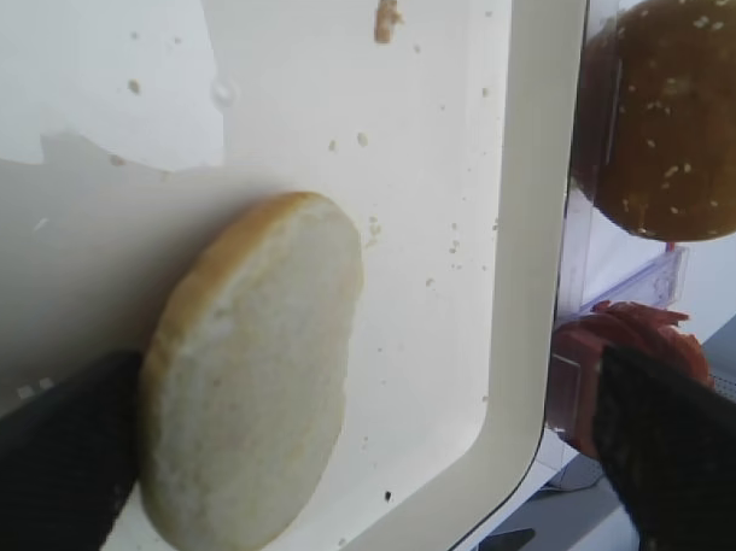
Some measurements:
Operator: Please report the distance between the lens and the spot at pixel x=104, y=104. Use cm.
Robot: 12.5 centimeters.
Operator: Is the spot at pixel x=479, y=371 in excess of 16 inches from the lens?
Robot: No.
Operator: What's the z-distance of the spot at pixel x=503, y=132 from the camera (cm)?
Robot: 22.4 centimeters.
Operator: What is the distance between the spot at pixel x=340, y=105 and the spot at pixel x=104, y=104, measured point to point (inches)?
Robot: 2.6 inches.
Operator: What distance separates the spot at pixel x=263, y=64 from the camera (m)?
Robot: 0.148 meters.
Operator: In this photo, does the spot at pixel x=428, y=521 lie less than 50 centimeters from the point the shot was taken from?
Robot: Yes.
